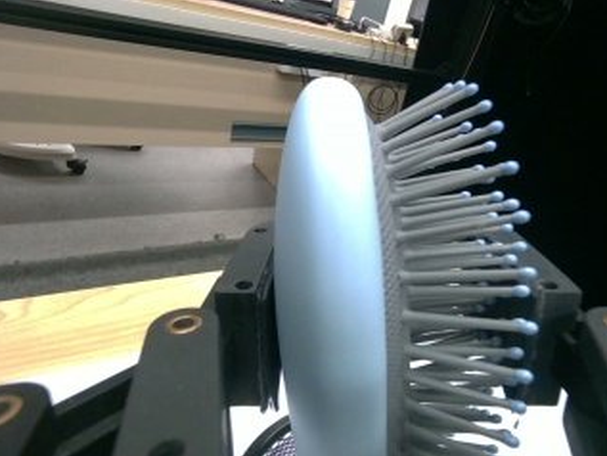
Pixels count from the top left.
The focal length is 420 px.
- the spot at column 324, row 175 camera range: 7.3 cm
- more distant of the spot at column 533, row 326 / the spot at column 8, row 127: the spot at column 8, row 127
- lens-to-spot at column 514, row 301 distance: 8.2 cm
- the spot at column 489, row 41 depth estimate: 117.4 cm
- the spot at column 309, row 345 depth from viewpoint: 7.1 cm
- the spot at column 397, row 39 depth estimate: 150.4 cm
